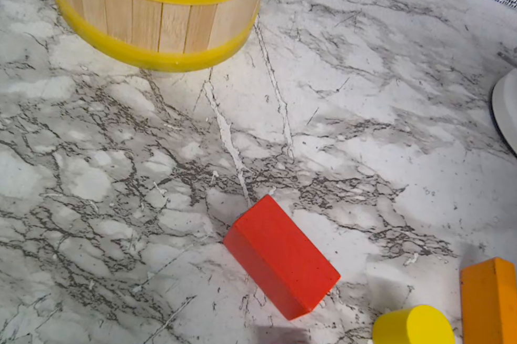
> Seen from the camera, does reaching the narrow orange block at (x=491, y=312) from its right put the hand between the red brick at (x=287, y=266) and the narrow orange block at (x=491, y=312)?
No.
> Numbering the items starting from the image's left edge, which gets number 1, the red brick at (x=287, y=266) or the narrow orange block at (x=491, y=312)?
The red brick.
